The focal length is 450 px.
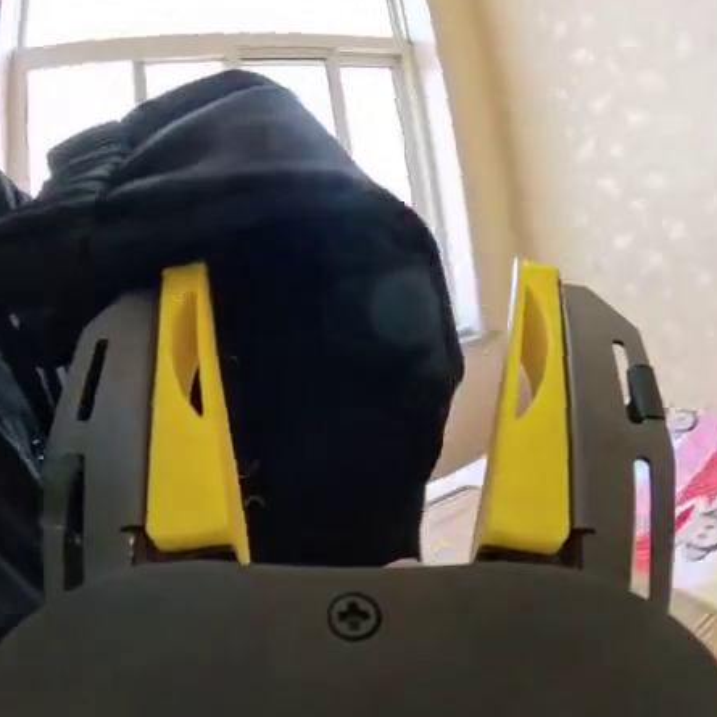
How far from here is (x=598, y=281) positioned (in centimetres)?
171.7

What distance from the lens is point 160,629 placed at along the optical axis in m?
0.049

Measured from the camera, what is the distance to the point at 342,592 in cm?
5.3

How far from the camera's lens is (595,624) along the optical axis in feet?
0.160

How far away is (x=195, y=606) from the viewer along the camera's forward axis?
0.051 metres

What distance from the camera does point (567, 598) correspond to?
51 mm

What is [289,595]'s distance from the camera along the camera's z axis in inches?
2.08

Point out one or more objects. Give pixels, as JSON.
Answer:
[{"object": "window", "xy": [224, 28]}, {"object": "black pants", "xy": [265, 205]}]

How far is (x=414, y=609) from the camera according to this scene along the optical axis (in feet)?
0.170
